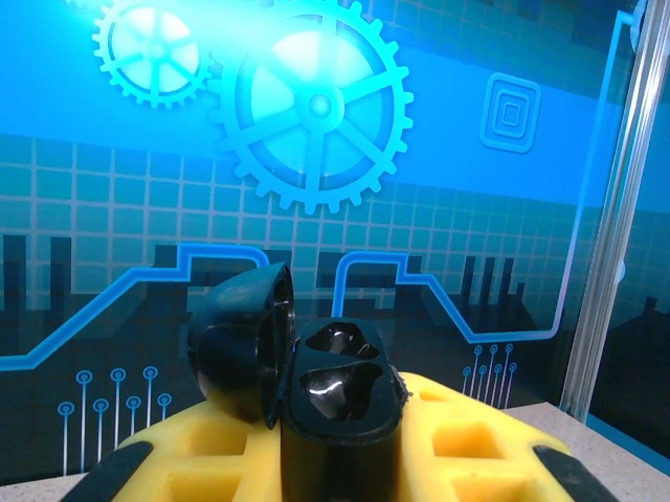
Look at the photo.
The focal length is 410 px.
Quick one: the blue wall panel at pixel column 315, row 105 or the black charging case at pixel column 340, row 388, which is farther out from the camera? the blue wall panel
I need to know: is the point at column 531, row 405 over 21 inches from the camera? yes
Which one is closer up, the point at column 549, row 31 or the point at column 383, row 32? the point at column 383, row 32
Tell me how much more distant the point at column 656, row 136 is than the point at column 202, row 43. 9.8 inches
Nearer to camera: the point at column 482, row 23, or the point at column 392, row 414? the point at column 392, row 414
What is the direct line distance between the point at column 531, row 405 and the point at column 656, row 136? 21.8 inches
